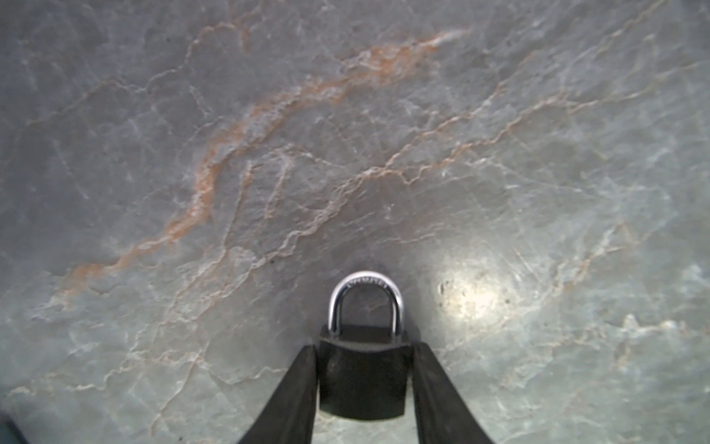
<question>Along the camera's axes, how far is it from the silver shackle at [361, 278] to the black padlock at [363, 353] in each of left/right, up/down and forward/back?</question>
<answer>Right by 0.1 cm, down by 2.2 cm, back by 0.7 cm.</answer>
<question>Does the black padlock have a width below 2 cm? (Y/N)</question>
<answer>N.</answer>
